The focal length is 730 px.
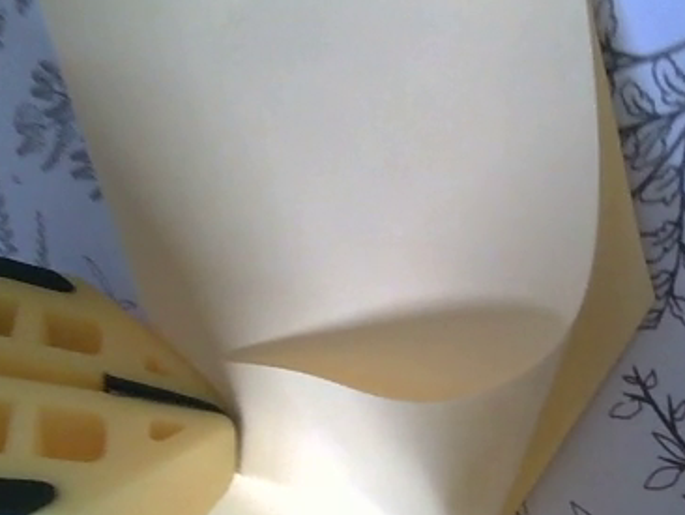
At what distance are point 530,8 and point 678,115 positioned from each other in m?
0.019

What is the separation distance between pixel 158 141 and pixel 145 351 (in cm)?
3.6

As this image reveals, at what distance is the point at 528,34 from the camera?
75 millimetres

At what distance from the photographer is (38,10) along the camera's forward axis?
0.145 metres

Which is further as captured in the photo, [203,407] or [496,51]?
[203,407]

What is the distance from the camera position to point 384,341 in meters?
0.099

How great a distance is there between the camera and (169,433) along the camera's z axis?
11.9 cm

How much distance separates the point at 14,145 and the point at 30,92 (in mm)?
16

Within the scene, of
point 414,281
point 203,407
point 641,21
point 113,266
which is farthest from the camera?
point 113,266

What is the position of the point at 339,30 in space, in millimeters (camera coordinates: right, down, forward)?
(0, -28, 94)

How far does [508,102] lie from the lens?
0.079 metres

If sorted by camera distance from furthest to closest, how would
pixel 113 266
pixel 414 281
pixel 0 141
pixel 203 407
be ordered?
pixel 0 141 > pixel 113 266 > pixel 203 407 > pixel 414 281

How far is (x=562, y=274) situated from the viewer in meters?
0.078

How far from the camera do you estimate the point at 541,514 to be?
0.086 meters

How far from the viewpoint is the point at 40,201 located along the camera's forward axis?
0.162 m

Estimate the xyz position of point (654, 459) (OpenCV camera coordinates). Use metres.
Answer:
(0.034, 0.022, 0.074)

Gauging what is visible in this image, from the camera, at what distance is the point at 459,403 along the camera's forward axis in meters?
0.088

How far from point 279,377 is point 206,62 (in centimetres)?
4.8

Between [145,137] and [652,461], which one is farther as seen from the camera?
[145,137]

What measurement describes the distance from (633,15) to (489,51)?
16 mm

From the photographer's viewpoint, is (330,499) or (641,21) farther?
(330,499)

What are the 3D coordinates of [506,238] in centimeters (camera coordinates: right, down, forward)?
(1.9, -0.2, 8.2)

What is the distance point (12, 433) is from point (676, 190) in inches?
3.52
